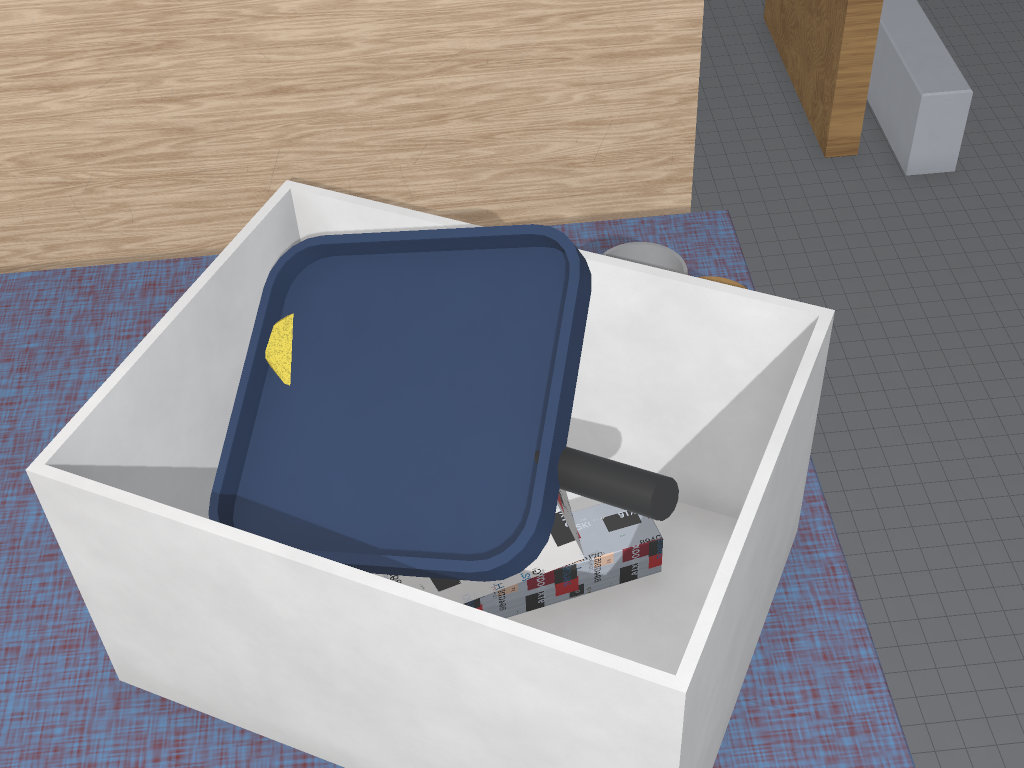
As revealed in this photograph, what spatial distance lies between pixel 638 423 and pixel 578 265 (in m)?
0.209

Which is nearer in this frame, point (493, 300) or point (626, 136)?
point (493, 300)

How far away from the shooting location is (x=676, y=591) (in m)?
0.962

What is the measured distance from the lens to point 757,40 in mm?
3218

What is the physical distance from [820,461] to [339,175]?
112.3 cm

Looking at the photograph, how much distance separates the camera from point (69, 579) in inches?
39.22

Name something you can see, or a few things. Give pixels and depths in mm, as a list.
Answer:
- tray (411, 400): 836 mm

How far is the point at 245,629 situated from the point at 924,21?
2490 millimetres

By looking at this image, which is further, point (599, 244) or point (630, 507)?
point (599, 244)

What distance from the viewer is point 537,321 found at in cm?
82.1

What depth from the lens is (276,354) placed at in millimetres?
889

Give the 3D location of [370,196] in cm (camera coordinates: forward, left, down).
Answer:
(148.7, 15.7, -20.8)

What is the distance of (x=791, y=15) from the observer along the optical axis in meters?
3.026

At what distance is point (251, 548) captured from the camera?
2.399 feet

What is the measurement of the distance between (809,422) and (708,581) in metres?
0.157

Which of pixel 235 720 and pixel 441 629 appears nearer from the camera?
pixel 441 629

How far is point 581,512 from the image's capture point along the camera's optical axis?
0.966 m

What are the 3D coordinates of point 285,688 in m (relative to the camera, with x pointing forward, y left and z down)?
(0.832, 0.141, 0.189)
